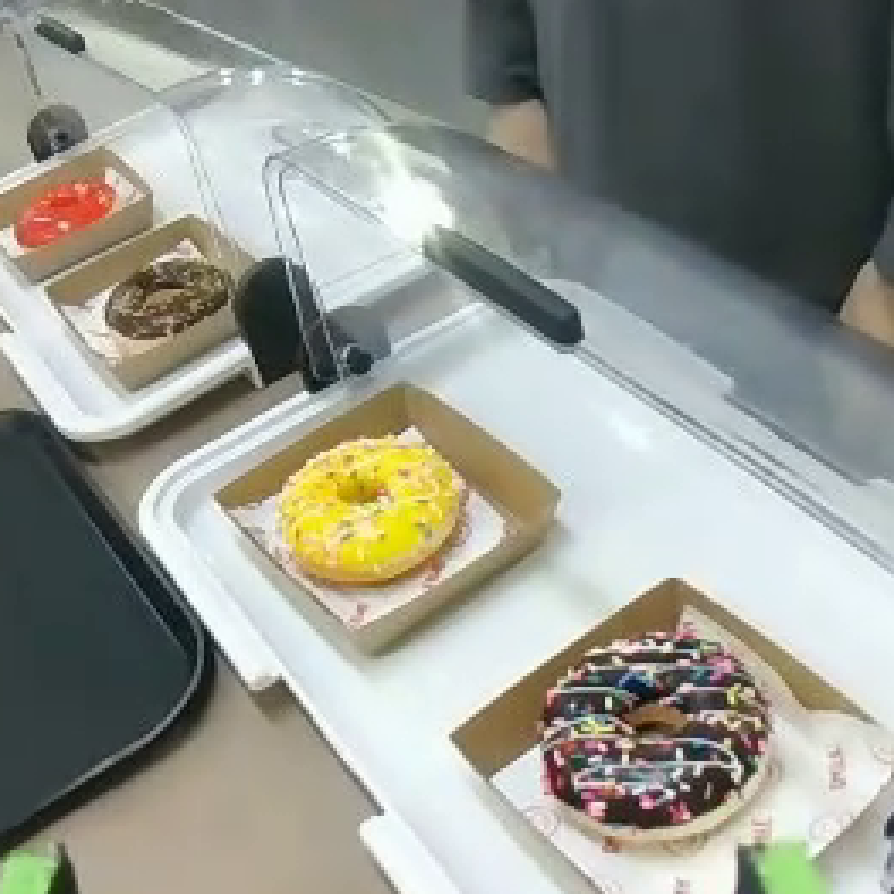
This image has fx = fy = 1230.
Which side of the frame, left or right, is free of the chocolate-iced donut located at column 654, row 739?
Left.

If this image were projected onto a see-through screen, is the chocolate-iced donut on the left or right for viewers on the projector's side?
Right.

